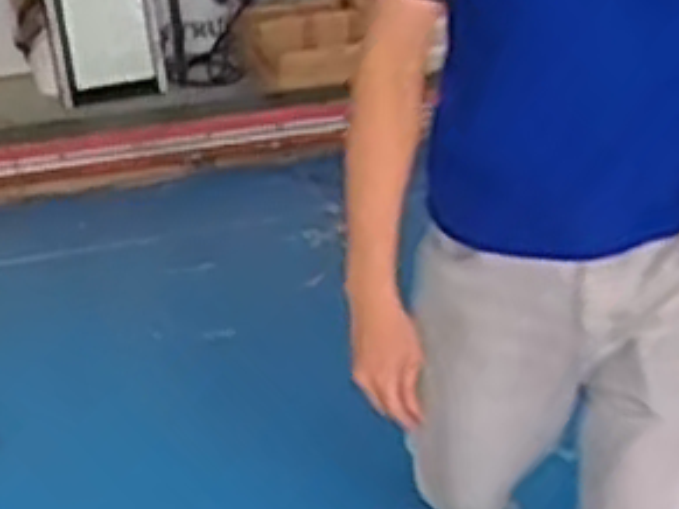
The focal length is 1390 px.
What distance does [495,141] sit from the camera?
157.0 centimetres

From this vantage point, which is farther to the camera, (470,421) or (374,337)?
(470,421)

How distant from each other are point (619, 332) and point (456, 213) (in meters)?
0.243

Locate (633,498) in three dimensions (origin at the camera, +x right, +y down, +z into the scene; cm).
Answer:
(37.0, 30.7, 173.5)

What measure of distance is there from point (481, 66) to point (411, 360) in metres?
0.333

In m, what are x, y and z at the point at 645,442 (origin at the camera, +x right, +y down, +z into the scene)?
(0.372, 0.229, 1.679)

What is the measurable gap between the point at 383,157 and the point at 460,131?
9.3cm

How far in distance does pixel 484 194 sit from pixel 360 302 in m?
0.193

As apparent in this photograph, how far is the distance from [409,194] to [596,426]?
37.2 centimetres

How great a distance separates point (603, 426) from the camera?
5.498 ft

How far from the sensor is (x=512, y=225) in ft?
5.311

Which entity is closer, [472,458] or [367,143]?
[367,143]

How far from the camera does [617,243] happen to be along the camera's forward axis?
63.16 inches

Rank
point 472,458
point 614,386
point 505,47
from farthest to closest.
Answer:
point 472,458 → point 614,386 → point 505,47

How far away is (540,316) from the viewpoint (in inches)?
65.59

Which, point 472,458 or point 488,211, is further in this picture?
point 472,458

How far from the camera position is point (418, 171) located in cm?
161.8

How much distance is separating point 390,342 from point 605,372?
30.9 centimetres

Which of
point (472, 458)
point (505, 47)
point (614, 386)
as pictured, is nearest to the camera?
point (505, 47)

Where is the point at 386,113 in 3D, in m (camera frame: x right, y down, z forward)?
(0.052, -0.156, 1.544)

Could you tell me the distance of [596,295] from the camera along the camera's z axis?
64.25 inches

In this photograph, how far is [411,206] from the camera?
5.408ft

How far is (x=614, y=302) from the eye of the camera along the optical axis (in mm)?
1630
